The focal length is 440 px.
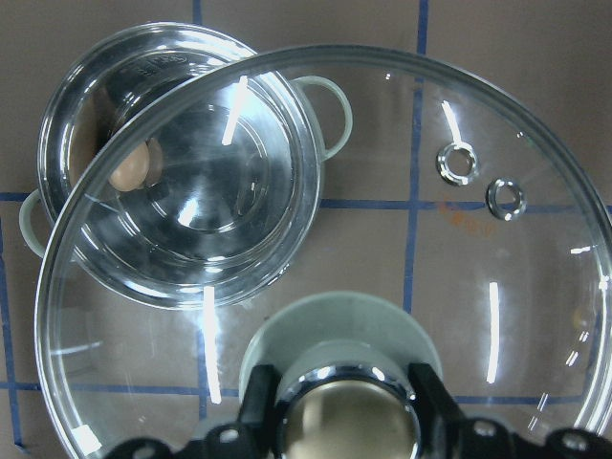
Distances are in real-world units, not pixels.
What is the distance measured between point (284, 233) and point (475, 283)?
249mm

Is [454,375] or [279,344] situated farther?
[454,375]

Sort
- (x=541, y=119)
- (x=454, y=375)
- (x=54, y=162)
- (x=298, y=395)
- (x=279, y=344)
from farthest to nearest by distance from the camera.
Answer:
(x=454, y=375)
(x=541, y=119)
(x=54, y=162)
(x=279, y=344)
(x=298, y=395)

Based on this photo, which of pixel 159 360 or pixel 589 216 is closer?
pixel 589 216

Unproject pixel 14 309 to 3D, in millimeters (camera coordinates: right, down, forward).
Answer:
(-354, 96, 535)

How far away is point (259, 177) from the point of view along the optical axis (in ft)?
1.309

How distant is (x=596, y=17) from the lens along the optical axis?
1.526 ft

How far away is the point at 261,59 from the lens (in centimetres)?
17.0

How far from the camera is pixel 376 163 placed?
49.6cm

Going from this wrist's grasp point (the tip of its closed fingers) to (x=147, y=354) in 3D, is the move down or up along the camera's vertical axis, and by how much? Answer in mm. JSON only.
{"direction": "down", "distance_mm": 70}

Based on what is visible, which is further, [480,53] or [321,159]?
[480,53]

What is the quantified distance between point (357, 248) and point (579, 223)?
0.329 metres

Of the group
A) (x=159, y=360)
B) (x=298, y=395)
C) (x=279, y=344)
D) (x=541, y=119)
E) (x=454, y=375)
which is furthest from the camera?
(x=454, y=375)

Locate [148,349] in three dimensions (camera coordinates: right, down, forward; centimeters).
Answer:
(-16.2, 12.2, 45.2)

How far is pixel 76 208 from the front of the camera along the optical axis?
0.179 metres

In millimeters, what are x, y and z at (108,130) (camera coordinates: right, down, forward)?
(-188, -94, 419)

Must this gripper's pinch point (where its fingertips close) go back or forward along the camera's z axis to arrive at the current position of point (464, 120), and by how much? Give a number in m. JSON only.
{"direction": "forward", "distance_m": 0.021}

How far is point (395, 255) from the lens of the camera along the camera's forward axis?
513mm

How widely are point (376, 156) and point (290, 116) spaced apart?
0.151 meters

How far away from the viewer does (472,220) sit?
0.504m

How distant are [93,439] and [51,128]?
0.894 feet

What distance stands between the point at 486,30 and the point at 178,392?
50.3 cm

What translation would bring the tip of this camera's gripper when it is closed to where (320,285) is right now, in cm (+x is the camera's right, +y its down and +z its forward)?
(0.3, 0.8, 36.1)

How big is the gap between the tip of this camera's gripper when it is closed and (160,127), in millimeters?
123

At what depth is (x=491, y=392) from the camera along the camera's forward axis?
0.539 metres

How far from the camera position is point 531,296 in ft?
1.624

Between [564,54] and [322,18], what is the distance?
0.855ft
